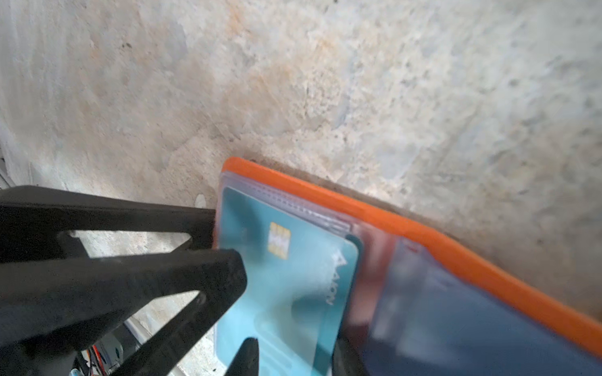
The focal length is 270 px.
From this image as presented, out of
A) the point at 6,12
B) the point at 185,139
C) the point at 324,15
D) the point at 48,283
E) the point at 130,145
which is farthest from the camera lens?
the point at 6,12

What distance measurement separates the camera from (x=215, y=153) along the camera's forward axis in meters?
0.12

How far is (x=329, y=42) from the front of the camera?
80mm

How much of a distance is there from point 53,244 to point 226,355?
8.1cm

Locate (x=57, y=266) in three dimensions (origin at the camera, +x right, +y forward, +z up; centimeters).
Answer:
(-5.9, 6.3, -1.8)

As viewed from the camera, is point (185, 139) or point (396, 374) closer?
point (396, 374)

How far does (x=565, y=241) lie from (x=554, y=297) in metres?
0.01

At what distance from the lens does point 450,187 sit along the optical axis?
0.229 ft

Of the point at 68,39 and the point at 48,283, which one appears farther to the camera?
the point at 68,39

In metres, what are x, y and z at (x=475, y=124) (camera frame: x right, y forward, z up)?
(0.040, 0.065, 0.013)

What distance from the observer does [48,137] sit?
0.776 feet

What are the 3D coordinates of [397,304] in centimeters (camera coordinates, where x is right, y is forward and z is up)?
(2.6, 7.5, -3.0)

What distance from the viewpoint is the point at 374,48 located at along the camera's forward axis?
7.3cm

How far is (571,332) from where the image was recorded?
0.06 meters

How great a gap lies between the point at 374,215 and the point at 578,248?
0.04 meters

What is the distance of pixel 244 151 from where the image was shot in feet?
0.35

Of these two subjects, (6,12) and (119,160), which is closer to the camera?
(119,160)

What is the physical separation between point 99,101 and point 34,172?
20.8 cm

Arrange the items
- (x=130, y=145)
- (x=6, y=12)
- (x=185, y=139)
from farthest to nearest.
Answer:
(x=6, y=12) > (x=130, y=145) > (x=185, y=139)

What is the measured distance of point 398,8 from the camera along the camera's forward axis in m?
0.07

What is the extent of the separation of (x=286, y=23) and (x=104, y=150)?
0.518 ft

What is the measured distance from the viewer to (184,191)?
13.6cm
